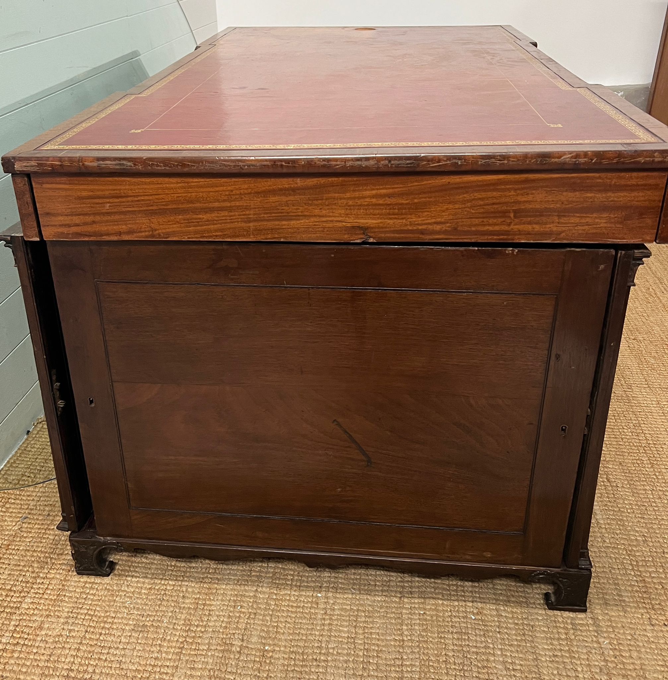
what is distance of the carved bracket foot @ (566, 589) to the camera
Use a full sentence.
Answer: The z-distance from the camera to the carved bracket foot @ (566, 589) is 168 centimeters.
